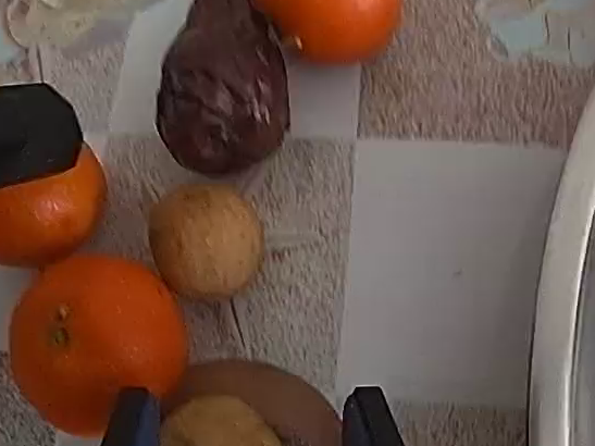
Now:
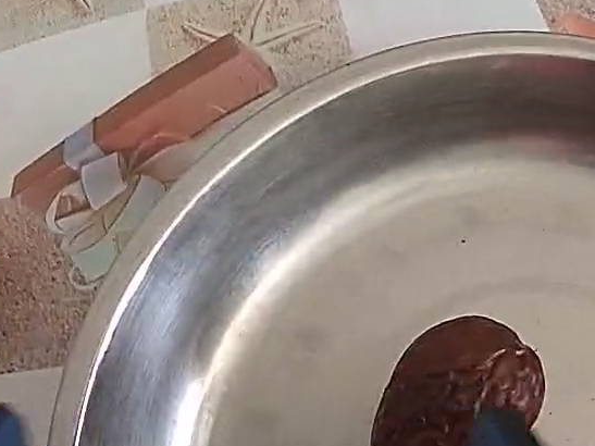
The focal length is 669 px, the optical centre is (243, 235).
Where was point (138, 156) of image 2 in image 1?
out of view
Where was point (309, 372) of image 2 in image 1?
out of view
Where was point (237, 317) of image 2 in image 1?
out of view
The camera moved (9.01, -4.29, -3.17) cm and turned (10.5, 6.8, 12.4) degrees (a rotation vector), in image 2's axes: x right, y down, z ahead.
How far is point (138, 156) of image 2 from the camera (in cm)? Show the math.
Same point in image 1: out of view, so can't triangulate
Depth: about 21.6 cm
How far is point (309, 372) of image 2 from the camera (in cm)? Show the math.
Same point in image 1: out of view, so can't triangulate
Depth: about 17.9 cm
